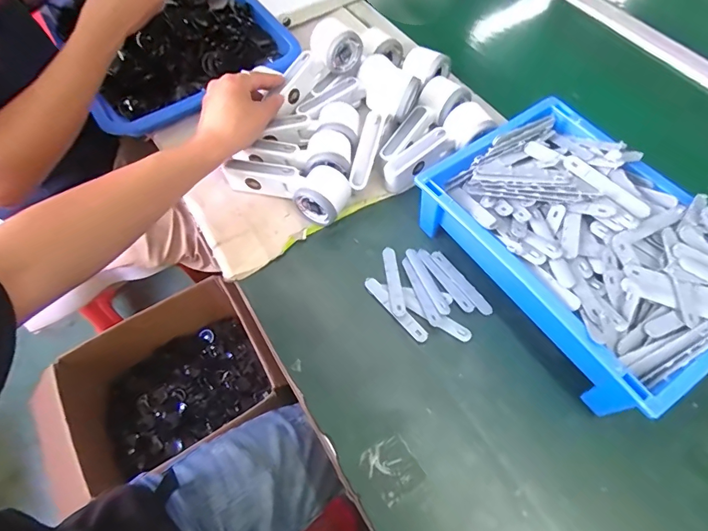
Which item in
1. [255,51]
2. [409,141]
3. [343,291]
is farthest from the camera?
[255,51]

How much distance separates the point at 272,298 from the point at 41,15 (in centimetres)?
54.3

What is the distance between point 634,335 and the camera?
0.37m

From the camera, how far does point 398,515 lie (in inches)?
14.75

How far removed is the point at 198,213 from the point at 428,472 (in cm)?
39.7

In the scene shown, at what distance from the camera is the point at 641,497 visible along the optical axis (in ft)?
1.23

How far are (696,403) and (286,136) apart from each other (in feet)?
1.83

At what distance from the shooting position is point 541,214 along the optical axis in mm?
431

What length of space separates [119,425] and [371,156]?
2.874 feet

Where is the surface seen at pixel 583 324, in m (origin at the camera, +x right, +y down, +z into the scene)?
(0.202, 0.052, 0.366)

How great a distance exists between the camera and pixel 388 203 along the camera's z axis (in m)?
0.55

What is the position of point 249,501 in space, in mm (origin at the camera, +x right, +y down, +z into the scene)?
(-128, 290, 510)

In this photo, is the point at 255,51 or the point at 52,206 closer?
the point at 52,206

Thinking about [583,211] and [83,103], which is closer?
[583,211]

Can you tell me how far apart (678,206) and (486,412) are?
0.28 m

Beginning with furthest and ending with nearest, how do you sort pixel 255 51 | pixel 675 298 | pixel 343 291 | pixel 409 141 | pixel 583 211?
pixel 255 51, pixel 409 141, pixel 343 291, pixel 583 211, pixel 675 298

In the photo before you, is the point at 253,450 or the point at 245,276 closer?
the point at 245,276

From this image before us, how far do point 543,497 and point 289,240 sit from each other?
1.234 ft

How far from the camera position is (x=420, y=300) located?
18.43 inches

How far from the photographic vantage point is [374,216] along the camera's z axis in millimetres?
542

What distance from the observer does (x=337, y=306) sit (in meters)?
0.48

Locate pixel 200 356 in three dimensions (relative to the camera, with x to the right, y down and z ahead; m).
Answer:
(-0.382, 0.227, 1.038)

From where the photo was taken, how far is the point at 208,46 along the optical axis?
24.48 inches
